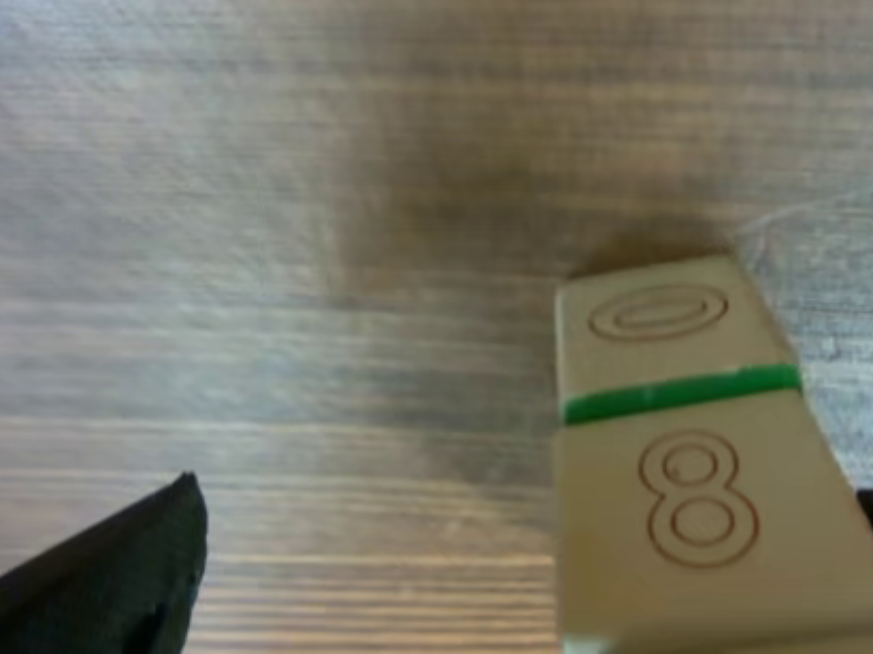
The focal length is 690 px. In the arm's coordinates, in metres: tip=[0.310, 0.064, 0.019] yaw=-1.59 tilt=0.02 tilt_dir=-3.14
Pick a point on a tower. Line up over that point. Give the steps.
Tower: at (688, 444)
Spot straight below the gripper: (523, 387)
Gap right in the picture: about 0.020 m
Gap up in the picture: about 0.019 m (measured parallel to the ground, though from here the point appears below the landing spot)
Picture right, in the arm's axes = (cos(yaw), sin(yaw)) = (cos(-1.59), sin(-1.59)) = (-0.019, -1.000)
Picture up, in the arm's axes = (-sin(yaw), cos(yaw)) = (1.000, -0.019)
Move = gap right * picture right + gap up * picture up = 0.020 * (-0.019, -1.000) + 0.019 * (1.000, -0.019) = (0.019, -0.020) m
New position = tip + move = (0.310, 0.064) + (0.019, -0.020) = (0.329, 0.044) m
Distance to move = sqrt(0.019^2 + (-0.020)^2) = 0.028 m
Lined up before the move (within 0.02 m)? 0.028 >= 0.02, so no
